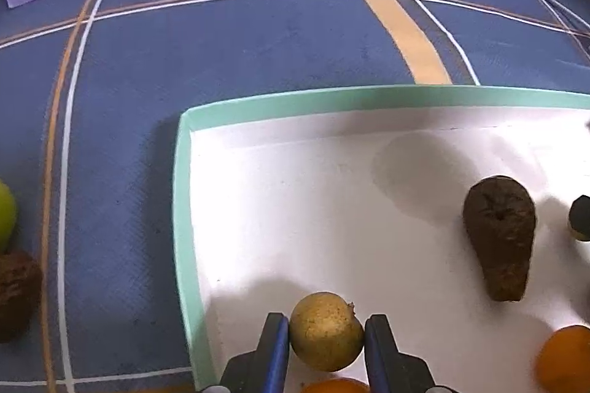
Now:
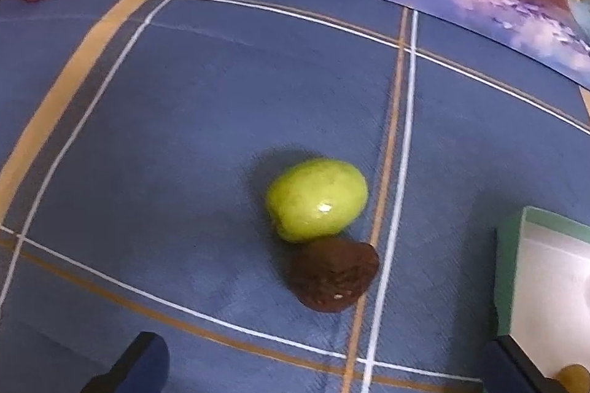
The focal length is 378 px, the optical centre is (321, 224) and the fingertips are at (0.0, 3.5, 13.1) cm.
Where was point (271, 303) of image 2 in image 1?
out of view
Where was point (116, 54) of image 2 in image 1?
out of view
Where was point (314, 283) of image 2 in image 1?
out of view
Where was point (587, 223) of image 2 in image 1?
[342, 84]
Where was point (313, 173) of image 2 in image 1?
out of view
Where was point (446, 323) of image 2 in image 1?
[143, 304]
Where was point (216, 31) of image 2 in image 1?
out of view
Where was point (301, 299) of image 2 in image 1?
out of view
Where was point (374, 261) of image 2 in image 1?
[19, 267]
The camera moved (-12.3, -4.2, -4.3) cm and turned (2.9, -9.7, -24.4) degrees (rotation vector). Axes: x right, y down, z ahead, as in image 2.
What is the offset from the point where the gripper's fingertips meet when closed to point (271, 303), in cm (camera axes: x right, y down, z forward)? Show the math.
Match in image 1: out of view, so can't triangulate
Estimated depth ≈ 17.9 cm
Right of the camera = (x − centre x) × depth / focal length = (271 − 321) × 17.9 / 378 = -2.4 cm
Down from the camera = (y − centre y) × depth / focal length = (303 − 224) × 17.9 / 378 = 3.7 cm
From the fingertips = (right, down, depth) − fingertips = (-2.4, 3.7, 17.9) − (0.0, 3.5, 13.1) = (-2.4, 0.2, 4.8) cm
Between the fingers? no
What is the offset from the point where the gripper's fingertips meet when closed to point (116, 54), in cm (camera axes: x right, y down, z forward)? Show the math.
Match in image 1: out of view, so can't triangulate
Estimated depth ≈ 22.0 cm
Right of the camera ≈ -14.5 cm
Down from the camera ≈ -12.0 cm
From the fingertips = (right, down, depth) − fingertips = (-14.5, -12.0, 22.0) − (0.0, 3.5, 13.1) = (-14.5, -15.5, 8.9) cm
Between the fingers? no
